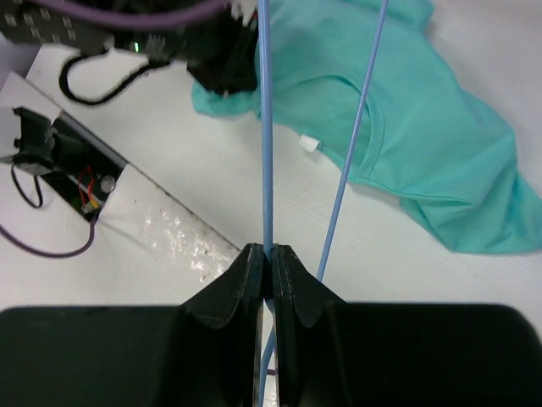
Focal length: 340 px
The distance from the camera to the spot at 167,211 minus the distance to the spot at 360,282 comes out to 4.3 in.
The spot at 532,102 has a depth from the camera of 14.5 in.
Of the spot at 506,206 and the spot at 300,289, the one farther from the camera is the spot at 506,206.
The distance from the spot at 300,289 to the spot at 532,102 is 16.6 in.
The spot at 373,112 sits 14.9 in from the camera.
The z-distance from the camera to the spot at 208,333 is 1.6 in.
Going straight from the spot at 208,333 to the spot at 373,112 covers 14.9 in.
